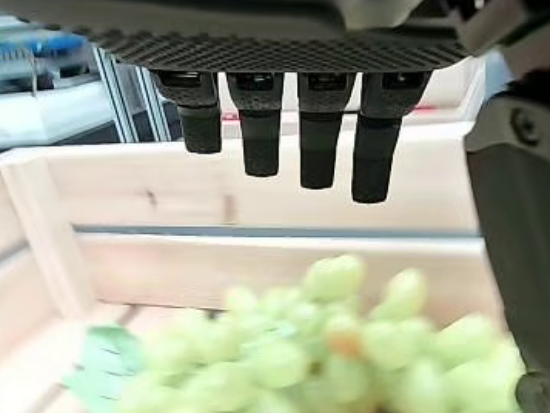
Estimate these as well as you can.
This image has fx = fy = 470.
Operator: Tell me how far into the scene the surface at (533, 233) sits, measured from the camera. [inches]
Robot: 2.6
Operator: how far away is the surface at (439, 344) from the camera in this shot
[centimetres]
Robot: 20.8
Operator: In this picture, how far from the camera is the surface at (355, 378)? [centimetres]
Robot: 21.0
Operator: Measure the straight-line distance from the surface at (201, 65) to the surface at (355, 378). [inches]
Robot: 6.6
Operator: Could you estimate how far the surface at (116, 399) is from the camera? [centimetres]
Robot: 25.6
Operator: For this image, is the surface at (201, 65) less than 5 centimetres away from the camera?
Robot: No.
